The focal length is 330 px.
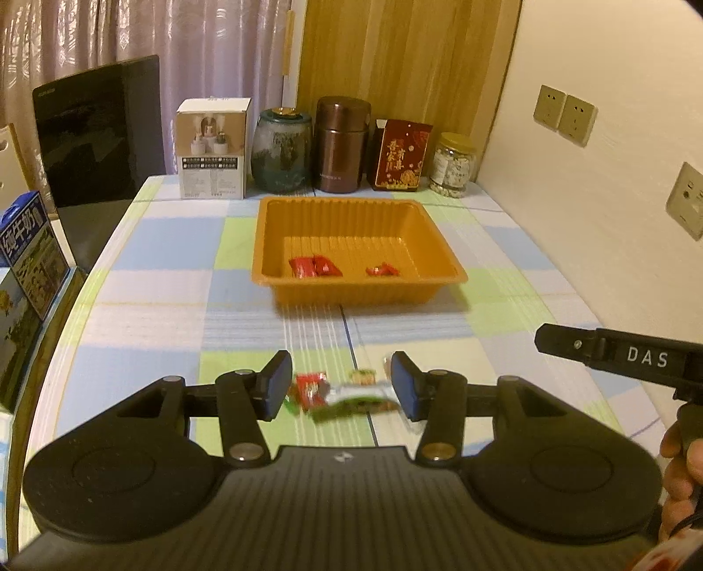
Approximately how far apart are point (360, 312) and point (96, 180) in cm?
80.0

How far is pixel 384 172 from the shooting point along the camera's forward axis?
681 mm

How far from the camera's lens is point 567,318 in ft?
1.52

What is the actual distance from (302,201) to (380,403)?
33.7 centimetres

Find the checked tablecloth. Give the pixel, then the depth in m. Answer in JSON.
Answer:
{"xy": [154, 246], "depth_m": 0.473}

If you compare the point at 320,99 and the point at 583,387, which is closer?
the point at 583,387

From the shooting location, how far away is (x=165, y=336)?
35.1cm

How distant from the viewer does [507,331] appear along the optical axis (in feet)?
1.42

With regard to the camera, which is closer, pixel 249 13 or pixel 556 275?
pixel 556 275

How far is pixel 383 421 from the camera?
315 millimetres

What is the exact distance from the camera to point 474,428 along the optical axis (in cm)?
31.1

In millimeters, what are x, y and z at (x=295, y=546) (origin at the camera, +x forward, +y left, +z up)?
(36, 7, -40)

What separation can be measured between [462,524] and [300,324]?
0.37 metres

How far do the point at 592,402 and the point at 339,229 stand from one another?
19.18 inches

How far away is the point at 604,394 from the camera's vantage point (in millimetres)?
346

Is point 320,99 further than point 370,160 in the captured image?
No

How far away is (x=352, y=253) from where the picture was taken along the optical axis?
52.8cm

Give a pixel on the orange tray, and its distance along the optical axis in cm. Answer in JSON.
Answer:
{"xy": [356, 292], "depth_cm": 41.1}

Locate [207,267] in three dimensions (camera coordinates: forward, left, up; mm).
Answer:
(455, 200, 15)
